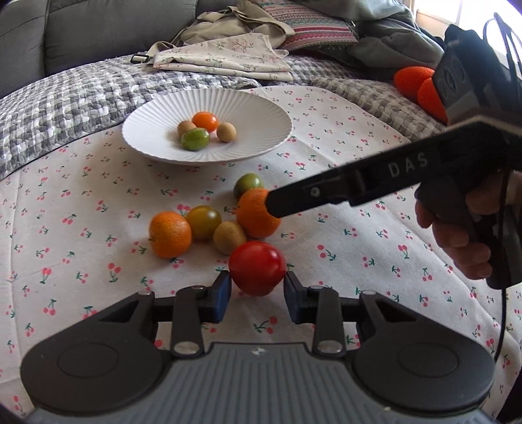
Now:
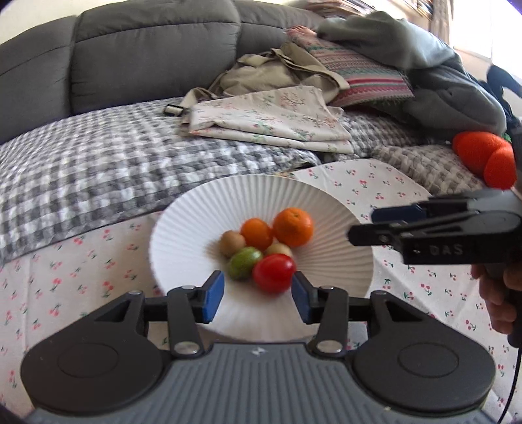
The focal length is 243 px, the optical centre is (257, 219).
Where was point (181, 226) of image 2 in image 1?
[146, 119]
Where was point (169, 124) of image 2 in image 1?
[136, 66]
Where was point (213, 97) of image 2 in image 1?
[174, 47]
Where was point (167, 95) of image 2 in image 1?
[133, 51]
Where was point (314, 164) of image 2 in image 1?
[255, 86]
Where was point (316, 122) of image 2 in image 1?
[261, 59]
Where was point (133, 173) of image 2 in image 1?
[108, 97]
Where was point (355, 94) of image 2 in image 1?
[300, 40]
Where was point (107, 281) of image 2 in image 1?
[87, 166]
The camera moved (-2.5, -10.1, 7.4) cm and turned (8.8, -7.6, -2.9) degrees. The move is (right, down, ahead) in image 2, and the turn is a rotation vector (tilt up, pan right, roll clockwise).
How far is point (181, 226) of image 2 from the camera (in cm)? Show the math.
Match in image 1: (146, 119)
Lens distortion: too large to triangulate
Depth by eye ≈ 24.2 cm
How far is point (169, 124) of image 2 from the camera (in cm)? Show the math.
Match in image 1: (136, 66)
Lens distortion: too large to triangulate
Depth by eye ≈ 42.0 cm
